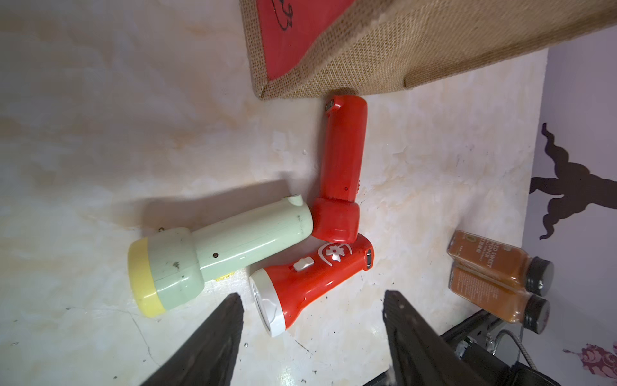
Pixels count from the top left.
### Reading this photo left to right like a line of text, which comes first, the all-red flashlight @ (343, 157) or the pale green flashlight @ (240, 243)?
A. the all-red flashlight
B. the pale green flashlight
B.

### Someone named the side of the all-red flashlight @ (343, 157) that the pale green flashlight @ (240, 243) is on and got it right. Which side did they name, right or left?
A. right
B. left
B.

